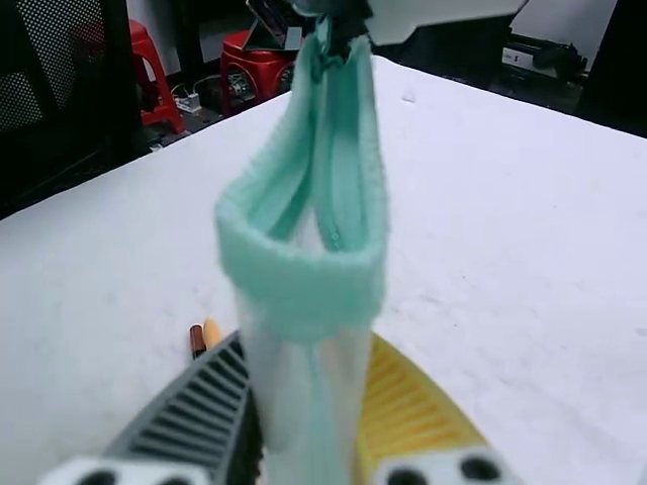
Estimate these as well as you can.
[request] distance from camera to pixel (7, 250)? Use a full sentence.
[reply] From the lens, pixel (7, 250) is about 41.3 cm away.
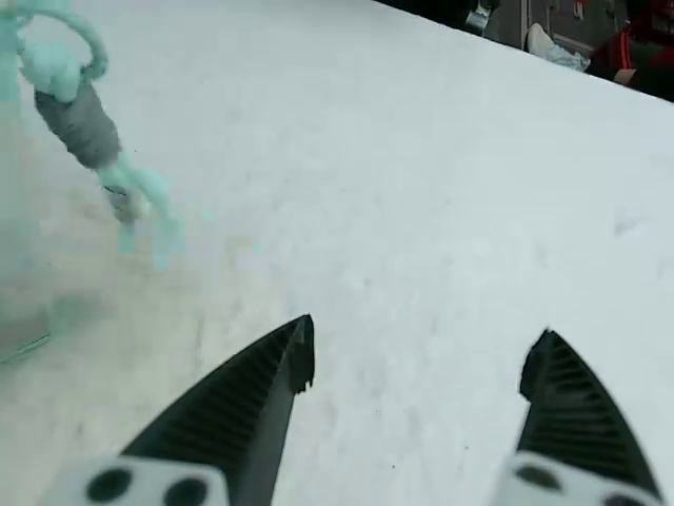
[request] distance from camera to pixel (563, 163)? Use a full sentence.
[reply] From the lens, pixel (563, 163) is about 39.6 cm away.
